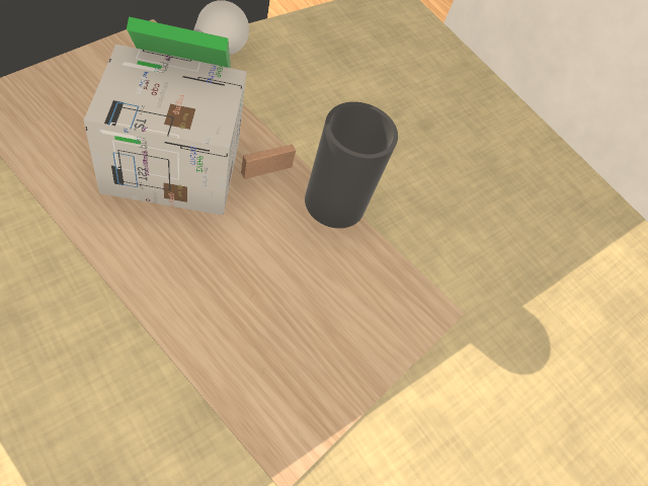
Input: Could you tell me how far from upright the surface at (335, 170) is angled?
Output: 1°
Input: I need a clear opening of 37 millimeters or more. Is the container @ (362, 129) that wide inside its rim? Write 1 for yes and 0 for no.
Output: 1
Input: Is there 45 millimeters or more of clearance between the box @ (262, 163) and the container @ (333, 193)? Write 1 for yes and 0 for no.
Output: 0
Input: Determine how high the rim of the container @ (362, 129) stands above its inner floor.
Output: 102 millimeters
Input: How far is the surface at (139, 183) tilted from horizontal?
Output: 90°
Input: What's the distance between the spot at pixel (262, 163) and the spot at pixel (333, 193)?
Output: 87 millimeters
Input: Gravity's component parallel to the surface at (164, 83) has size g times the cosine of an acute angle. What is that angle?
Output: 90°
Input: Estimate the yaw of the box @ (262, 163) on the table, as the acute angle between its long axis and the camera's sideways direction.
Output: 26°
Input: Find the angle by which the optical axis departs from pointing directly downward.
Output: 34°
